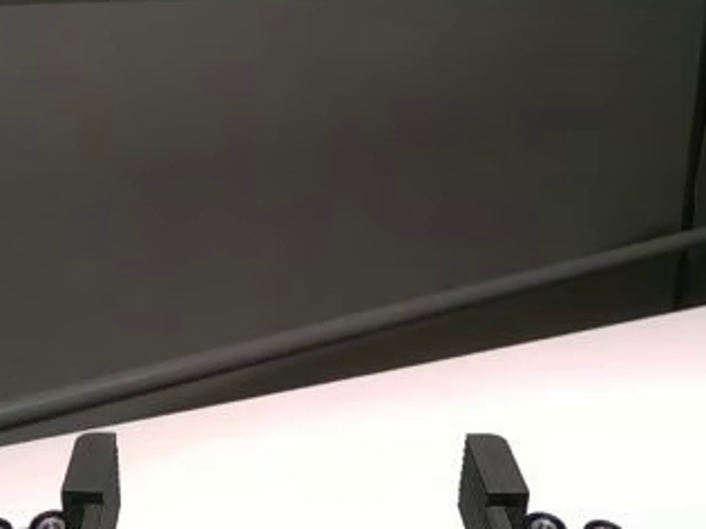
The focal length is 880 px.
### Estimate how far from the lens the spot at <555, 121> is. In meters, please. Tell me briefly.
The spot at <555, 121> sits about 1.280 meters away.

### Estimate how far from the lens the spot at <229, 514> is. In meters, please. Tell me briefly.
The spot at <229, 514> sits about 0.384 meters away.

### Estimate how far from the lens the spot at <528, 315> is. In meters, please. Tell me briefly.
The spot at <528, 315> sits about 1.353 meters away.

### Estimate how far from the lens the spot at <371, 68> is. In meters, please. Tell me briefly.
The spot at <371, 68> sits about 1.054 meters away.

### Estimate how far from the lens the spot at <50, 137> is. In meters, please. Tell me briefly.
The spot at <50, 137> sits about 0.833 meters away.

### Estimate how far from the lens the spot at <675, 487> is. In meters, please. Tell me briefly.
The spot at <675, 487> sits about 0.425 meters away.

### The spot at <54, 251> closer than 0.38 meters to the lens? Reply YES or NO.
NO

